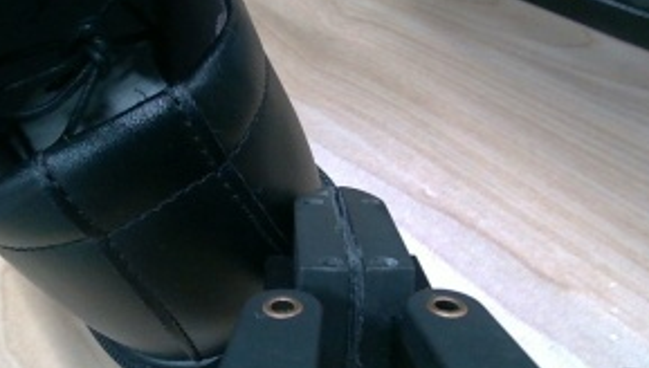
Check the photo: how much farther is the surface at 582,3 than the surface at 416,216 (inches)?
Around 1.3 inches.
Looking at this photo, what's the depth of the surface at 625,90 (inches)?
Around 7.2 inches.
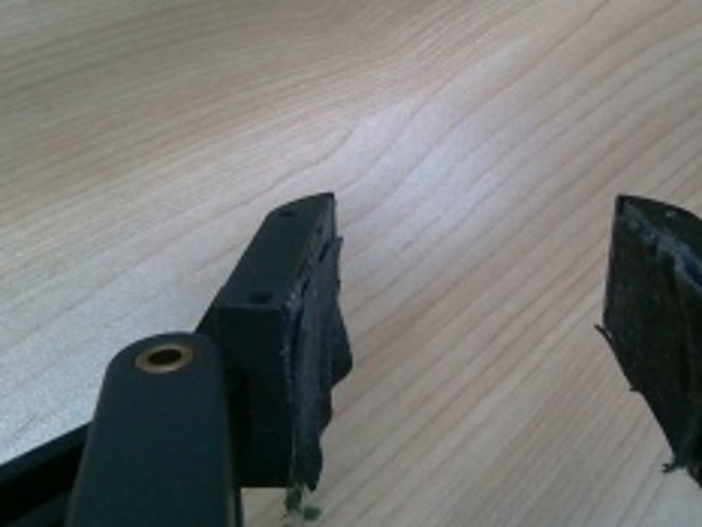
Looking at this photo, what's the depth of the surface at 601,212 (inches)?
Around 7.4 inches.
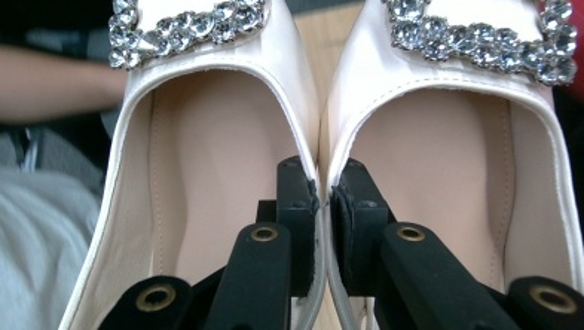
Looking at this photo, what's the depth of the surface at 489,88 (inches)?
Around 3.8 inches.
